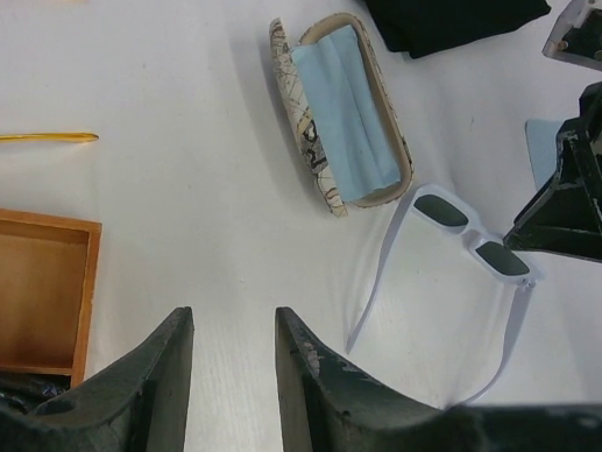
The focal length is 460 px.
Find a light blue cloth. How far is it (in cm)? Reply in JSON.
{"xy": [331, 70], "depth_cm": 37.4}
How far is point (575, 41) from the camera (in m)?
0.252
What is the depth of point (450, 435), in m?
0.034
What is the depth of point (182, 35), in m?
0.361
